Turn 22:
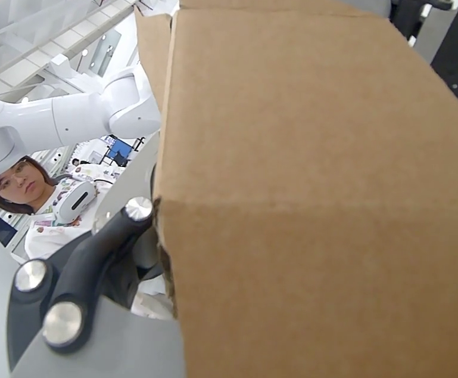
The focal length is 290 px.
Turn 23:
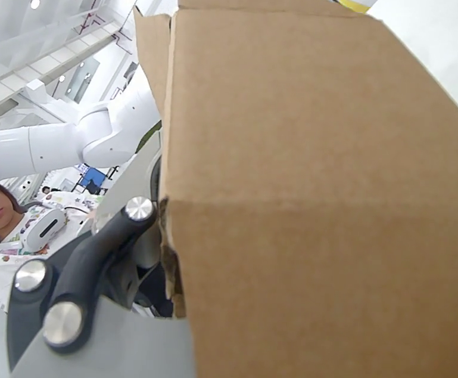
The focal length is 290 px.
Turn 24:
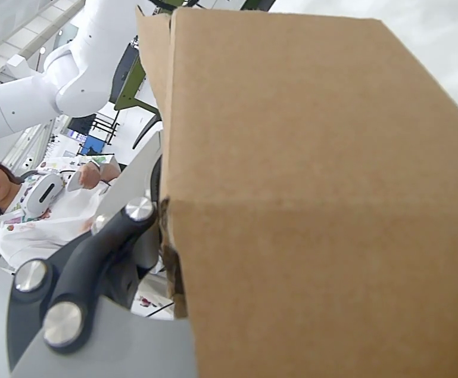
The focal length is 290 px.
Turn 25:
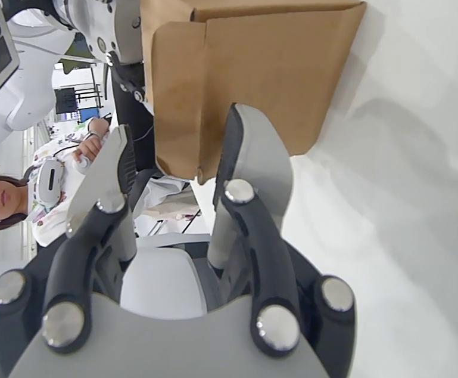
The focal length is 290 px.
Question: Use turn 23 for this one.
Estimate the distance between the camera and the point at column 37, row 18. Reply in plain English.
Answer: The point at column 37, row 18 has a depth from the camera of 448.1 centimeters.

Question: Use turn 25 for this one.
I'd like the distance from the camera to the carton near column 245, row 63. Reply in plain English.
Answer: The carton near column 245, row 63 lies at roughly 11.3 centimeters from the camera.

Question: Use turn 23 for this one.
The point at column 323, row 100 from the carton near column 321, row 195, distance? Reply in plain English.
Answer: Taking depth into account, the point at column 323, row 100 and the carton near column 321, row 195 are 2.8 centimeters apart.

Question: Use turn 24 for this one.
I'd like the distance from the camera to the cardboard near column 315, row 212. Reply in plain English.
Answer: The distance between the lens and the cardboard near column 315, row 212 is 5.9 centimeters.

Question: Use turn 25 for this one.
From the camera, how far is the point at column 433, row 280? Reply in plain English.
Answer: Looking through the camera, the point at column 433, row 280 is about 13.6 centimeters away.

